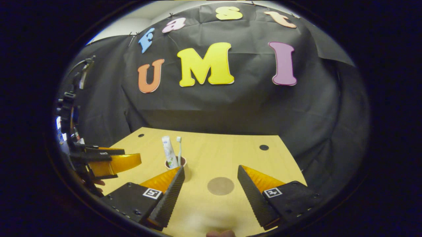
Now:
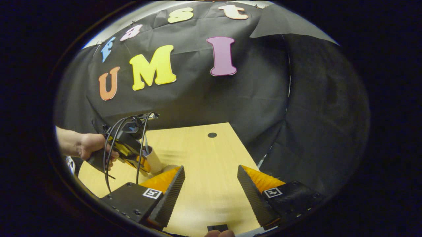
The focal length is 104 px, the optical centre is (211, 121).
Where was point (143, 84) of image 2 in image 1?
[193, 81]
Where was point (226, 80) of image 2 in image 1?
[285, 90]
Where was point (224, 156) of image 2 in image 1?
[279, 173]
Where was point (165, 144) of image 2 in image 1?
[213, 151]
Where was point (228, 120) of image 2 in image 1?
[281, 133]
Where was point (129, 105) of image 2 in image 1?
[173, 102]
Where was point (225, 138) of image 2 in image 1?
[277, 153]
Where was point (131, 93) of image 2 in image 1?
[176, 89]
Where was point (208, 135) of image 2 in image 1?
[260, 147]
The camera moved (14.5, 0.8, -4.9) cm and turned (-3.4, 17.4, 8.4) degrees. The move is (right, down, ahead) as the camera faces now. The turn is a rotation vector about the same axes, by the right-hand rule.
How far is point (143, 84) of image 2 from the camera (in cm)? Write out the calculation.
In image 1: (193, 81)
Lens distortion: too large to triangulate
Estimated depth ≈ 55.1 cm
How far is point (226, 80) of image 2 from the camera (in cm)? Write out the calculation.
In image 1: (285, 90)
Lens distortion: too large to triangulate
Estimated depth ≈ 59.3 cm
